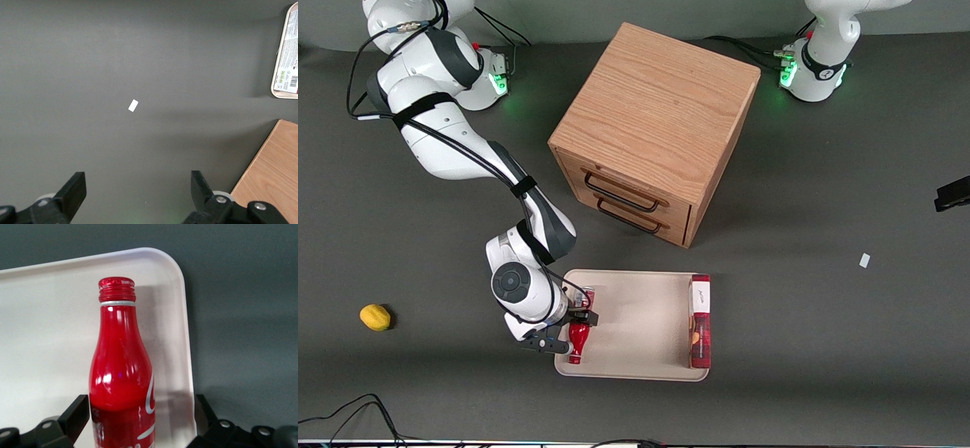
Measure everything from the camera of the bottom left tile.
Question: am i right that pixel (257, 327) is further from camera than the bottle seen at (121, 373)
Return JSON.
Answer: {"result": true}

Question: how far between the bottle seen at (121, 373) and pixel (260, 380)
In centimetres, please. Return JSON.
Answer: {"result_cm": 12.8}

Question: Depth estimate for pixel (260, 380), please. In centimetres, please. Return JSON.
Answer: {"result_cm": 16.4}

Question: How far is pixel (119, 316) from me, looking through this camera in centimetres? Return JSON.
Answer: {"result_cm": 13.4}

Question: Please give distance of pixel (263, 270) from pixel (119, 316). In centimetres, please. Return JSON.
Answer: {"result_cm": 13.4}

Question: I want to know how far pixel (203, 372) is from the camera. In centimetres, please. Return JSON.
Answer: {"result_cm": 17.1}

Question: What's the distance to pixel (251, 286) from the camera position in centimetres? Return JSON.
Answer: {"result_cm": 16.1}

